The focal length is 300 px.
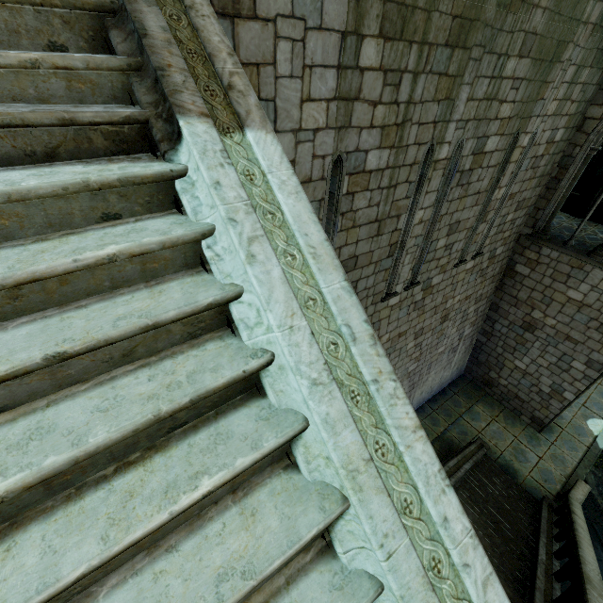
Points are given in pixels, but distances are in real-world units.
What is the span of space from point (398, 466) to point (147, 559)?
1.18 metres

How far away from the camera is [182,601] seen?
1.15 meters

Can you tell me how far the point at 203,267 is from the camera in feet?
5.57

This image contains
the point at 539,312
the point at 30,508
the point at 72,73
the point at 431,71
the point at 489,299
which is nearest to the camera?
the point at 30,508

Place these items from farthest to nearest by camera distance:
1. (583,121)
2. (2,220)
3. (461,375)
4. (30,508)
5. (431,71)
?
(461,375) → (583,121) → (431,71) → (2,220) → (30,508)

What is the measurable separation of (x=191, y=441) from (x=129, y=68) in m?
2.10

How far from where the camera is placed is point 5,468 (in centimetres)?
107

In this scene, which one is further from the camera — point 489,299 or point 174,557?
point 489,299

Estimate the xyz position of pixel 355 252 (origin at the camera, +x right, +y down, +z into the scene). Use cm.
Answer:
(107, -98, 597)

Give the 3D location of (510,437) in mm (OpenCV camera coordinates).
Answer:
(8685, 5666, 12547)

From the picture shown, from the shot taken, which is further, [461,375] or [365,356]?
[461,375]

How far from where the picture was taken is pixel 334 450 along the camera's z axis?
140cm

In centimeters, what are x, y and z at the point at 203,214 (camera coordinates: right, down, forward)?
(-54, -48, 168)

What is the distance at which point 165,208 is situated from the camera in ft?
5.75

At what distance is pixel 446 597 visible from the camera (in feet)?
4.68

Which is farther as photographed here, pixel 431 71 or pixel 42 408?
pixel 431 71

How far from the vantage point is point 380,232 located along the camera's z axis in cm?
608

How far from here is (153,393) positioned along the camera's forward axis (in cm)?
134

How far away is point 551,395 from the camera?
11891 millimetres

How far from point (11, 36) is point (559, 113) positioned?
10.7m

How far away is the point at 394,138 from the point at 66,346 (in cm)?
525

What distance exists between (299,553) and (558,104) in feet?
34.7

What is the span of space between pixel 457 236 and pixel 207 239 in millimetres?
8202
